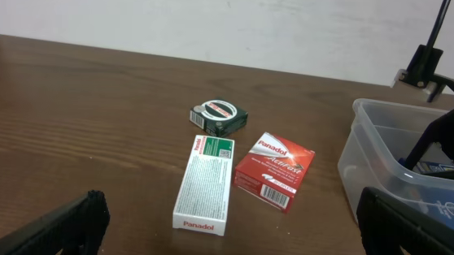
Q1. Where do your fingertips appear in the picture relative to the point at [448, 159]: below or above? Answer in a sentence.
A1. The fingertips appear below the point at [448, 159] in the picture.

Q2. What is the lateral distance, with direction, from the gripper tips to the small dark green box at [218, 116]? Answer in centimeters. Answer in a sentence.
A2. Compared with the fingertips, the small dark green box at [218, 116] sits off to the side by 1.2 cm left.

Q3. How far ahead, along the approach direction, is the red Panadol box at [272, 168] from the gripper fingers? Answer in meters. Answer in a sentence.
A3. Ignoring sideways offset, the red Panadol box at [272, 168] is ahead of the fingertips along the gripper's pointing direction by 0.170 m.

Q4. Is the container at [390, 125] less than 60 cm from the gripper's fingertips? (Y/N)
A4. Y.

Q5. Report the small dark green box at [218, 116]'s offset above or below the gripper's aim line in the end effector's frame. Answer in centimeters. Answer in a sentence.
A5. The gripper's vertical error to the small dark green box at [218, 116], expressed in its own frame, is 10.4 cm down.

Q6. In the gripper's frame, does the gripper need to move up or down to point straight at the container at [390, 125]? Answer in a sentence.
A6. To aim directly at the container at [390, 125], the end effector must shift, in its own frame, down.

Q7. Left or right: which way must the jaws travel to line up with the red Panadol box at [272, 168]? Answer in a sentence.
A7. Compared with the jaws, the red Panadol box at [272, 168] is off to the right.

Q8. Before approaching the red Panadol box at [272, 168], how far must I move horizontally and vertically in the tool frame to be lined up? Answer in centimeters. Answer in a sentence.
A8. The sideways and vertical offset from the gripper's axis to the red Panadol box at [272, 168] is 5.2 cm right and 12.0 cm down.

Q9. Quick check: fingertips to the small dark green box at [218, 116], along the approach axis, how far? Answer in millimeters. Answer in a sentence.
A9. The along-axis distance from the fingertips to the small dark green box at [218, 116] works out to 267 mm.

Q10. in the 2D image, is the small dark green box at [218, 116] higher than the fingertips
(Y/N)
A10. Y.

